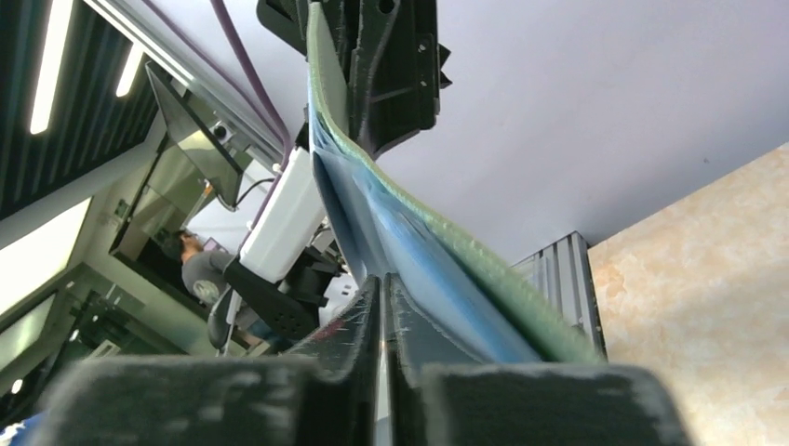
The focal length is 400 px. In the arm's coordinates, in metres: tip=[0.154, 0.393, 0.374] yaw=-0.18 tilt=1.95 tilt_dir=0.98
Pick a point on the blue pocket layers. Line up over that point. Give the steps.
Blue pocket layers: at (419, 269)
Spot straight below the gripper: below the picture
Offset right in the picture ~ 0.019 m
Offset up in the picture ~ -0.025 m, after correcting for the viewing angle (in raw pixels, the point is above the landing spot)
Picture right, in the arm's axes = (cos(yaw), sin(yaw)) = (cos(-0.18), sin(-0.18)) = (0.984, -0.179)
Picture up, in the arm's axes = (-sin(yaw), cos(yaw)) = (0.179, 0.984)
Move = offset right * picture right + offset up * picture up = 0.019 * (0.984, -0.179) + (-0.025) * (0.179, 0.984) = (0.014, -0.028) m
New position = tip + move = (0.154, 0.393) + (0.014, -0.028) = (0.168, 0.365) m
Length of the move = sqrt(0.014**2 + (-0.028)**2) = 0.031 m
Lined up to begin with (within 0.02 m)? 0.031 >= 0.02, so no
